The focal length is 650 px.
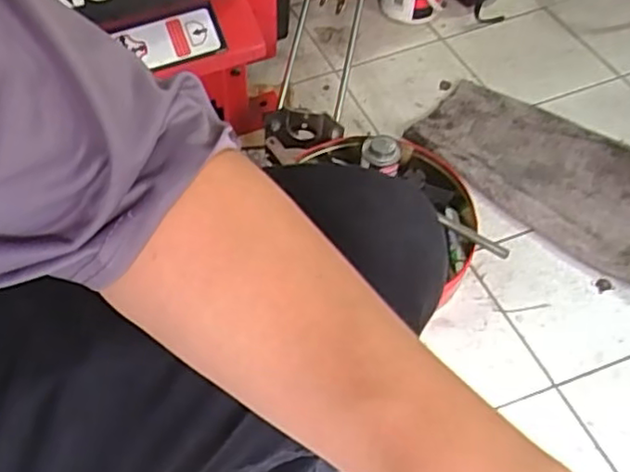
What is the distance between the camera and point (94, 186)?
0.808 feet

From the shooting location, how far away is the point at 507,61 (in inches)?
45.23

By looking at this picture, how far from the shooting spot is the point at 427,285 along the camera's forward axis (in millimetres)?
335

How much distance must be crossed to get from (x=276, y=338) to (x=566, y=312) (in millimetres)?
709

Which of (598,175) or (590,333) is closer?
(590,333)

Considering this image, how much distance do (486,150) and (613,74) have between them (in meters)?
0.293

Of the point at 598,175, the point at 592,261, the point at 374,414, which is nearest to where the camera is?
the point at 374,414

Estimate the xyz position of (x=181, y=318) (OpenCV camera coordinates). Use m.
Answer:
(-0.053, 0.033, 0.252)

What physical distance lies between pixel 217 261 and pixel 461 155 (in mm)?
796

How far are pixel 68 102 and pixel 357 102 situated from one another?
86.8cm

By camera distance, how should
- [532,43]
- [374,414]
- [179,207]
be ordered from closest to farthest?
[374,414], [179,207], [532,43]

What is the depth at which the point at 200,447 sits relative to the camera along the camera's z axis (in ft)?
1.080

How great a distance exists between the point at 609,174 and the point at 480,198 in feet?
0.612

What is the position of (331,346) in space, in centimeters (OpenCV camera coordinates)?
(0.5, 3.9, 23.3)

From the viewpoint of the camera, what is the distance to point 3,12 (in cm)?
21.1

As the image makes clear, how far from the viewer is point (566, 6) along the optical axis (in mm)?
1237

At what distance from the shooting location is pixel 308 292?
24.2 cm

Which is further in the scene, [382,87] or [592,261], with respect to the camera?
[382,87]

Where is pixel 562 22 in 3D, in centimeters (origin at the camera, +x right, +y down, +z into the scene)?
(42.1, -37.0, 120.7)

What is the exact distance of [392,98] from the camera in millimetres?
1058

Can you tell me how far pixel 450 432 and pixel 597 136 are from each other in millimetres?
910

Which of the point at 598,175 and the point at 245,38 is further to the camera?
the point at 598,175

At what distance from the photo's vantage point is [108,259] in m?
0.255
